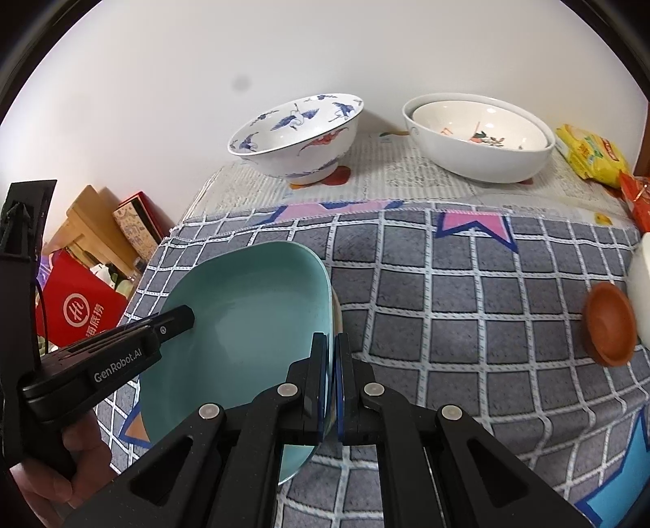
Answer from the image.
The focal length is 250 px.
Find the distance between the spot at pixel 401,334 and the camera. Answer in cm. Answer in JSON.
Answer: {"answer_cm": 17.0}
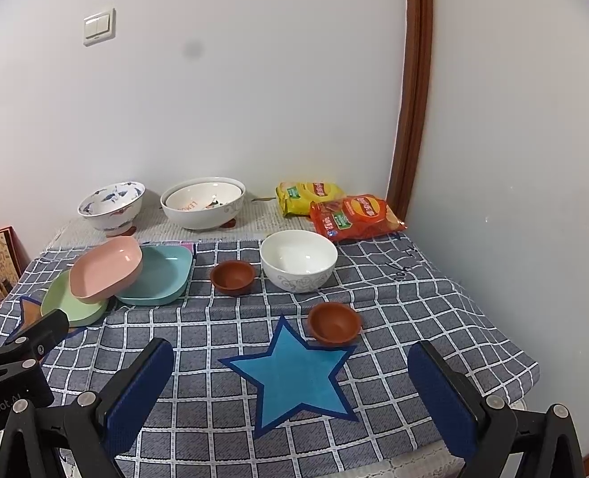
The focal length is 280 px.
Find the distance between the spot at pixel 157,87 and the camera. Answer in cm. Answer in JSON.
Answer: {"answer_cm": 53.5}
